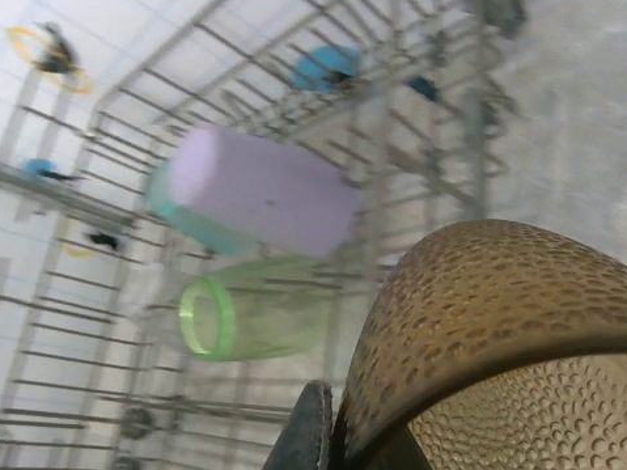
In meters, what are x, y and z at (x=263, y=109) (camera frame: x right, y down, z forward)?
(-0.060, -0.152, 0.618)

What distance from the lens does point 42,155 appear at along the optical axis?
793 millimetres

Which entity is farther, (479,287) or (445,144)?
(445,144)

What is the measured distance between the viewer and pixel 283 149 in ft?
1.25

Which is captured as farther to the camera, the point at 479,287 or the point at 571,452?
the point at 571,452

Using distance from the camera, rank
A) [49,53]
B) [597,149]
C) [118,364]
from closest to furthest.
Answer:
[597,149] → [49,53] → [118,364]

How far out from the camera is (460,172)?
1.304ft

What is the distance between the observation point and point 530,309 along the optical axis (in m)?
0.07

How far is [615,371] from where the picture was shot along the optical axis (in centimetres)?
10.7

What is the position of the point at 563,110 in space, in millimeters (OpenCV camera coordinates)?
(176, -87, 349)

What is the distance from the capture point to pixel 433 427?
0.11m

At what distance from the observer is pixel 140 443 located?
0.61 meters

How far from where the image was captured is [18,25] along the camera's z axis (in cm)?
54.1

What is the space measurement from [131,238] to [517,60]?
2.250ft

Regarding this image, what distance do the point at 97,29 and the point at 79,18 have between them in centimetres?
1.9

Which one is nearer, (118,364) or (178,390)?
(178,390)

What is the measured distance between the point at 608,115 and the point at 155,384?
0.57 m

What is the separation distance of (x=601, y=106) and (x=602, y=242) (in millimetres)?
96

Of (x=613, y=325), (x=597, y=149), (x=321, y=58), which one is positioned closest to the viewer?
(x=613, y=325)

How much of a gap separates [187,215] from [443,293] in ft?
1.28

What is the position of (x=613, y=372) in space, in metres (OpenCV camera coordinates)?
(0.064, 0.029, 0.107)

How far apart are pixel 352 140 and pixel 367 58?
8.8cm

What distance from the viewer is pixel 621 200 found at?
0.30 m
